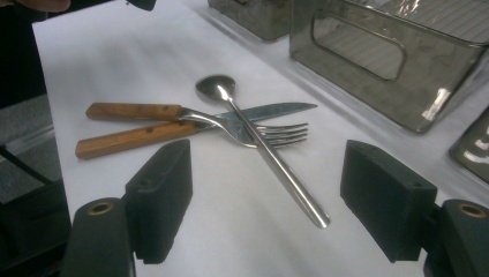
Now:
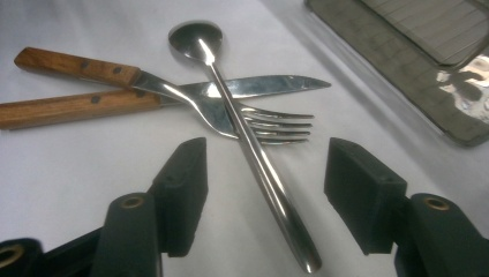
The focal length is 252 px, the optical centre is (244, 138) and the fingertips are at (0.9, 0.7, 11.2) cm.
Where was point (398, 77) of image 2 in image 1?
[364, 95]
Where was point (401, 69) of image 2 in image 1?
[365, 90]
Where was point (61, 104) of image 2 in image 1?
[125, 135]
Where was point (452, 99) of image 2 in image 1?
[405, 105]
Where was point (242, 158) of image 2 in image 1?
[261, 161]
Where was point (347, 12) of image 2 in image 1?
[321, 58]
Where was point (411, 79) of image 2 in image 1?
[372, 95]
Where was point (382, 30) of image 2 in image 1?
[348, 67]
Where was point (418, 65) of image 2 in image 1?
[375, 85]
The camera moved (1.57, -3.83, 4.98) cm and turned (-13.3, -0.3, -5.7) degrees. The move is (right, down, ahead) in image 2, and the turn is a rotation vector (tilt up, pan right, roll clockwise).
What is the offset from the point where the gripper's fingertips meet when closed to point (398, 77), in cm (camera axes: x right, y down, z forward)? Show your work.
In image 1: (364, 95)
Lens distortion: small
Corrected for the turn = (364, 95) rotated by (13.3, 0.3, 5.7) degrees = (380, 45)
Parallax in y = 45 − 77 = -32 px
Pixels from centre = 45 − 138 = -93 px
Depth = (focal length × move down − pixels from centre × move ahead) ÷ parallax = (252 × (-3.83) − (-93) × 4.98) ÷ (-32) = (-965.16 − (-463.14)) ÷ (-32) = -502.02 ÷ (-32) = 15.7 cm
Right of the camera = (x − centre x) × depth ÷ focal length = (398 − 244) × 15.7 ÷ 252 = 9.6 cm
Down from the camera = (y − centre y) × depth ÷ focal length = (77 − 138) × 15.7 ÷ 252 = -3.8 cm
From the fingertips = (right, down, depth) − fingertips = (9.6, -3.8, 15.7) − (0.9, 0.7, 11.2) = (8.7, -4.5, 4.5) cm
Between the fingers? no
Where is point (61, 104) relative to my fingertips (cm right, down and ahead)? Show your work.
In image 1: (125, 135)
Lens distortion: small
Corrected for the turn = (125, 135) rotated by (13.3, 0.3, 5.7) degrees = (126, 63)
Parallax in x = 126 − 61 = 65 px
Pixels from centre = 126 − 244 = -118 px
Depth = (focal length × move right − pixels from centre × move ahead) ÷ parallax = (252 × 1.57 − (-118) × 4.98) ÷ 65 = (395.64 − (-587.64)) ÷ 65 = 983.28 ÷ 65 = 15.1 cm
Right of the camera = (x − centre x) × depth ÷ focal length = (61 − 244) × 15.1 ÷ 252 = -11.0 cm
Down from the camera = (y − centre y) × depth ÷ focal length = (104 − 138) × 15.1 ÷ 252 = -2.0 cm
From the fingertips = (right, down, depth) − fingertips = (-11.0, -2.0, 15.1) − (0.9, 0.7, 11.2) = (-11.9, -2.7, 3.9) cm
Between the fingers? no
